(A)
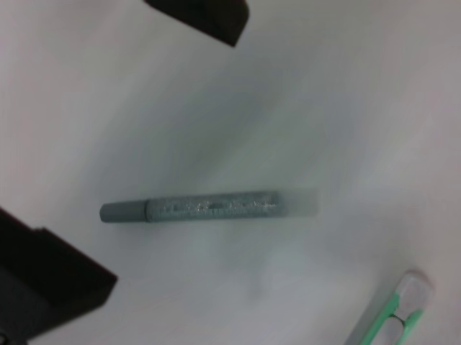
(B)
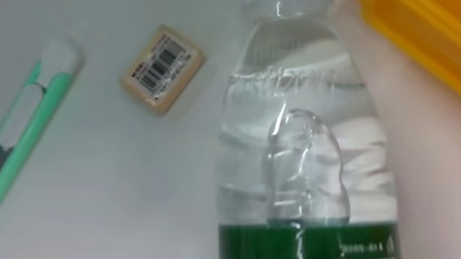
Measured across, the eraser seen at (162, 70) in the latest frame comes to 3.1 centimetres.
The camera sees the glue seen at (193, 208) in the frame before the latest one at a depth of 24.5 centimetres.
